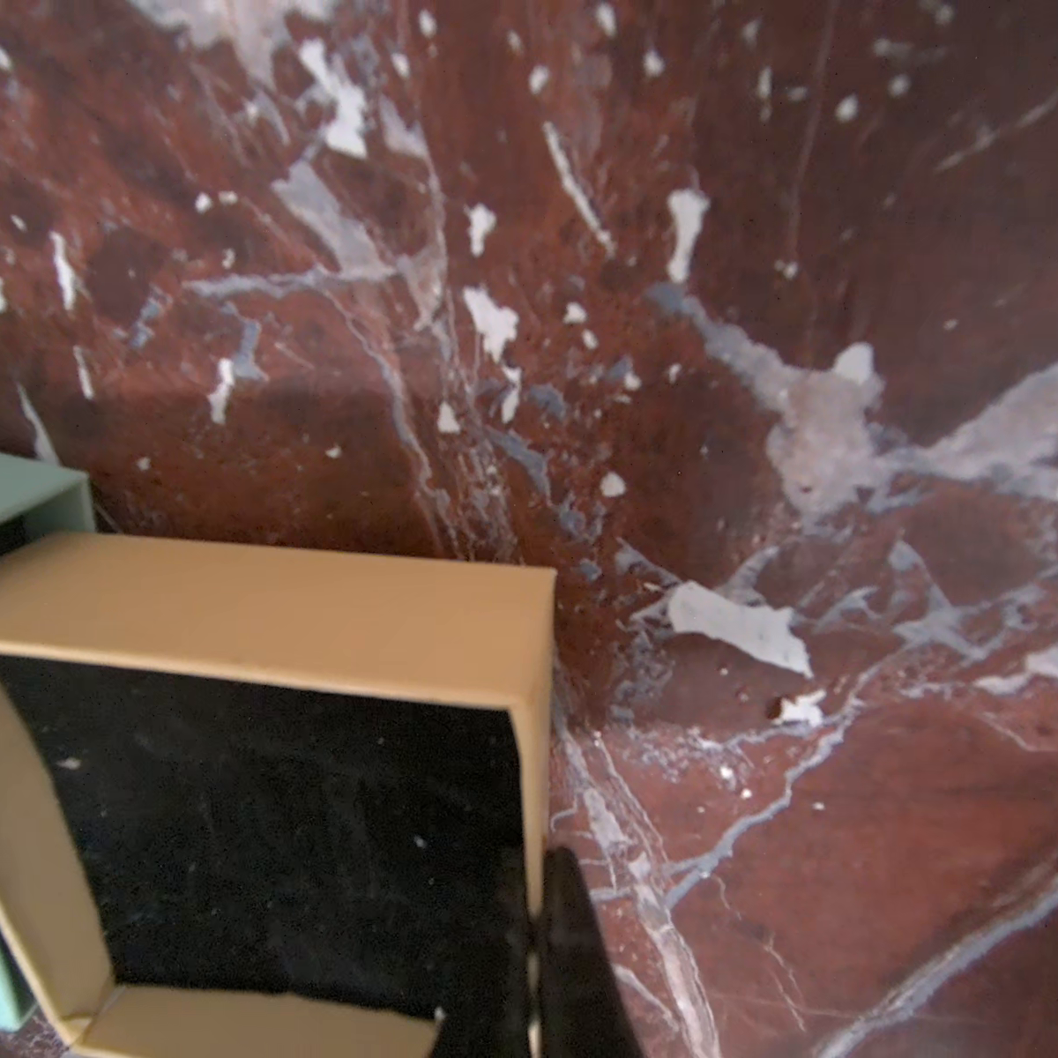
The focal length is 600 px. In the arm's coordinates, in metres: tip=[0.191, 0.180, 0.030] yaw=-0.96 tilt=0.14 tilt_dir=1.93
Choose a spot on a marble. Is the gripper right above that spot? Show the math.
Marble: at (886, 321)
Where the gripper would land: (551, 753)
Error right in the picture ≈ 0.044 m
Error up in the picture ≈ 0.077 m
Picture right, in the arm's axes = (cos(yaw), sin(yaw)) = (cos(-0.96), sin(-0.96)) = (0.574, -0.819)
Picture up, in the arm's axes = (-sin(yaw), cos(yaw)) = (0.819, 0.574)
Move = error right × picture right + error up × picture up = 0.044 × (0.574, -0.819) + 0.077 × (0.819, 0.574) = (0.088, 0.008) m
Goal = tip + move = (0.191, 0.180) + (0.088, 0.008) = (0.279, 0.188) m
Distance to move = √(0.088² + 0.008²) = 0.088 m
Lined up (within 0.02 m)? 0.088 ≥ 0.02, so no
